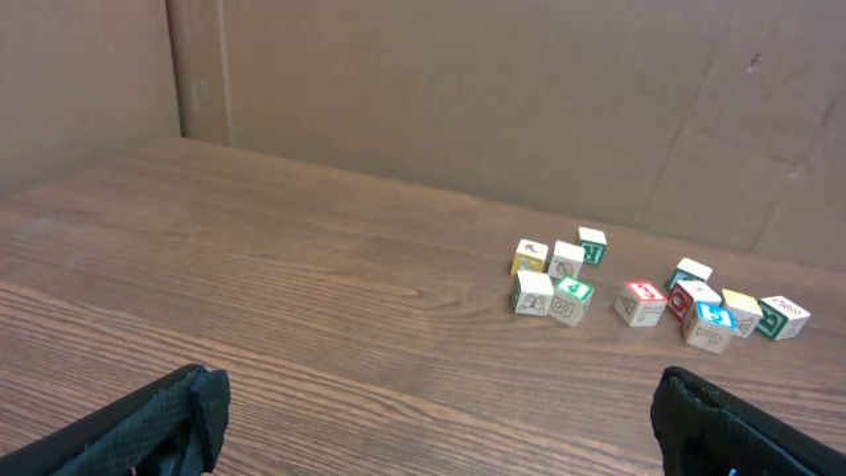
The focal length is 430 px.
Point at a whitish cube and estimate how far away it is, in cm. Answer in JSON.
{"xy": [709, 328], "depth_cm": 37.7}
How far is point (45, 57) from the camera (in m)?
0.50
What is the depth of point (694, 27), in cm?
48.3
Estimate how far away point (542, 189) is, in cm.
61.5
